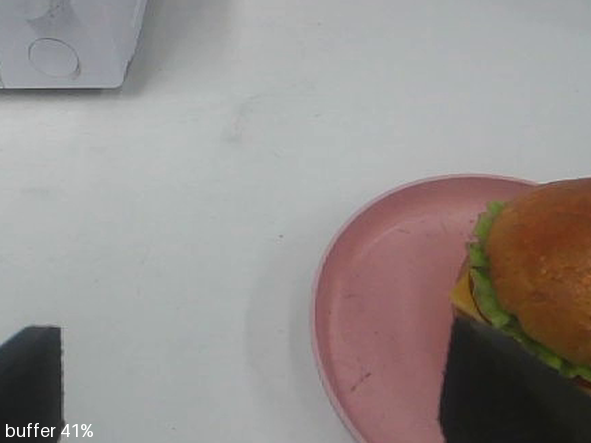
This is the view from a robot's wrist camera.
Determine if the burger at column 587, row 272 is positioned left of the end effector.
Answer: no
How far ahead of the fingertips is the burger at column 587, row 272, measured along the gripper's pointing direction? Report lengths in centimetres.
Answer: approx. 17.2 cm
